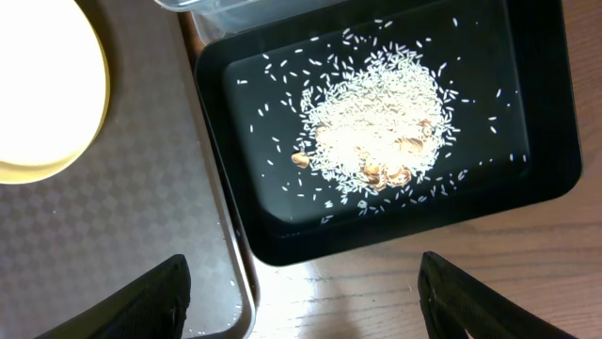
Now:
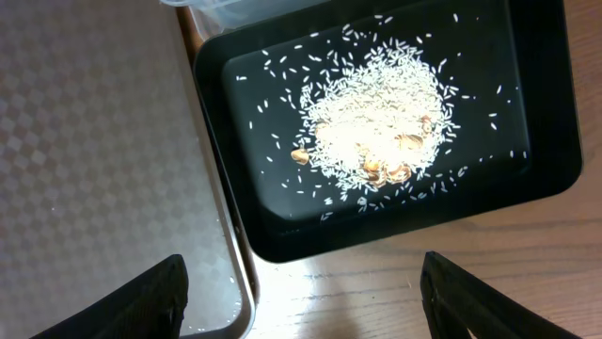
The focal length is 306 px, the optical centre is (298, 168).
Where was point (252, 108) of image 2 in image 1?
[253, 112]
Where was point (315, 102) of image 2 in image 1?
[315, 105]
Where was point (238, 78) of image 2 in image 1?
[239, 82]
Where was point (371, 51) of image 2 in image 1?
[371, 55]
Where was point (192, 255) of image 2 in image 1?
[193, 258]
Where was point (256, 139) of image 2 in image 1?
[256, 143]
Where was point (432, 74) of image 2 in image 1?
[431, 78]
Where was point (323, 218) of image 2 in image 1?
[323, 222]
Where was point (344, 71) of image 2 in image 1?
[344, 74]
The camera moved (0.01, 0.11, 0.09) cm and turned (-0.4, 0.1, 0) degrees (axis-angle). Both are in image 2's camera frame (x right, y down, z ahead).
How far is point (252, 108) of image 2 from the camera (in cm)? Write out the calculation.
Same point in image 1: (253, 112)
Lens distortion: small
Corrected for the turn = (253, 112) rotated by (0.4, -0.1, 0) degrees = (252, 110)
Shift in y = 110 − 108 = 2 px, too small to triangulate
Depth by eye ≈ 27.2 cm
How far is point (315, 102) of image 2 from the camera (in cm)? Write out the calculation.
Same point in image 1: (315, 105)
Lens distortion: small
Corrected for the turn = (315, 105) rotated by (0.4, -0.1, 0) degrees = (314, 103)
Shift in x = 314 − 315 = -1 px, too small to triangulate
Depth by eye ≈ 26.9 cm
